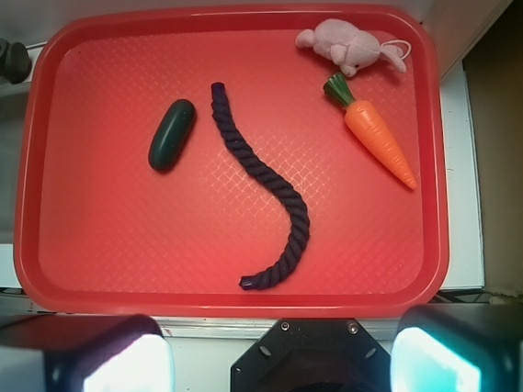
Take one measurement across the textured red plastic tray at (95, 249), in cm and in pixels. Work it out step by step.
Physical span: about 41.9 cm
Edge pixels: (21, 164), (443, 160)
Apparent span = sqrt((443 - 21)^2 + (164 - 160)^2) = 422 px
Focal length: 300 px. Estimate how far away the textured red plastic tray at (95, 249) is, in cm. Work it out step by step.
Distance from the camera = focal length * physical span / apparent span = 300 * 41.9 / 422 = 29.8 cm
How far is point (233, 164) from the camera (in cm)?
29.7
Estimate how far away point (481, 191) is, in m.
0.288
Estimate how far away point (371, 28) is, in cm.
30.2
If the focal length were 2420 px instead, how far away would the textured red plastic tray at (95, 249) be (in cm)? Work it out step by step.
Distance from the camera = focal length * physical span / apparent span = 2420 * 41.9 / 422 = 240.3 cm
